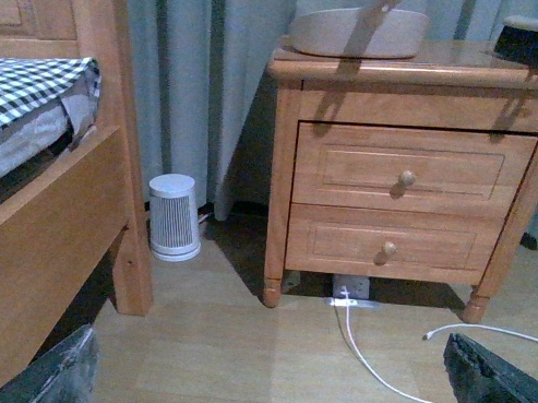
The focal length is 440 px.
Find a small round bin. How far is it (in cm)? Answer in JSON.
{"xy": [175, 239], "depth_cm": 103.4}
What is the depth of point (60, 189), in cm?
49.3
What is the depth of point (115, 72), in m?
0.645
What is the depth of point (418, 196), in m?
0.751
